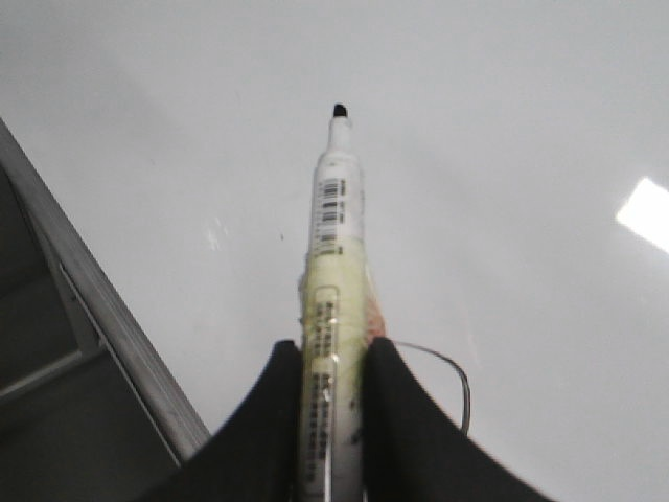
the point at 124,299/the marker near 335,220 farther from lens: The point at 124,299.
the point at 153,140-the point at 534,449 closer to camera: The point at 534,449.
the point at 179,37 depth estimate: 37.1 cm.
